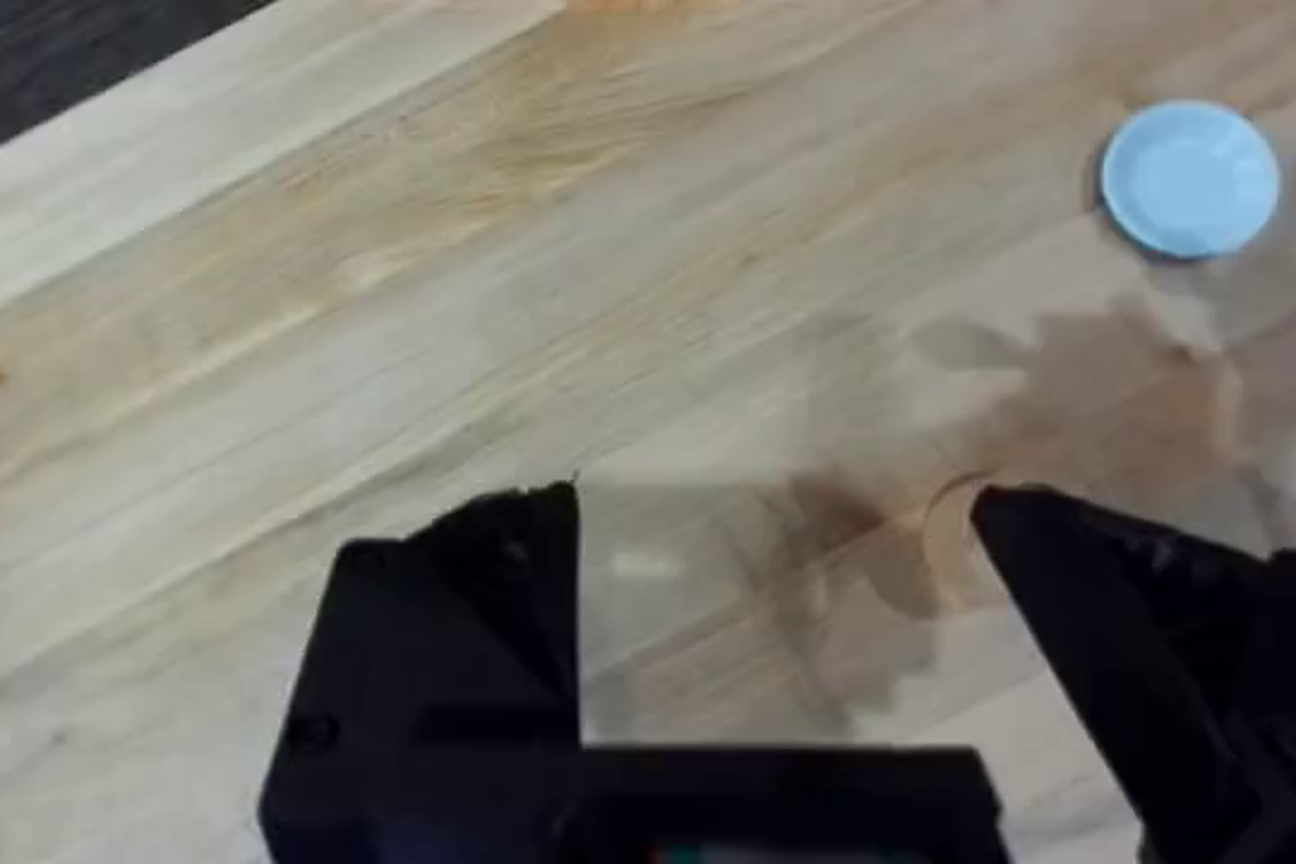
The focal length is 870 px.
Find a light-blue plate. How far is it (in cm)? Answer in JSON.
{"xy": [1191, 166], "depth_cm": 42.4}
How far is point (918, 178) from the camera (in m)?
0.441
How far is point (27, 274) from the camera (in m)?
0.482
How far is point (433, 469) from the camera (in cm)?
44.3
